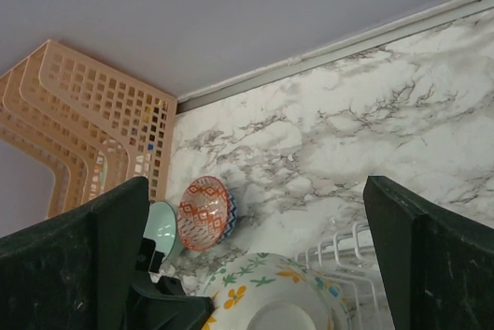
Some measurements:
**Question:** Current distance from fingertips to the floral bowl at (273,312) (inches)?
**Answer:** Approximately 5.2 inches

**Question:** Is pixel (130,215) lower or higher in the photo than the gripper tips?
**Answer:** Lower

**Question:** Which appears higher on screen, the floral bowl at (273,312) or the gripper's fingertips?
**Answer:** The gripper's fingertips

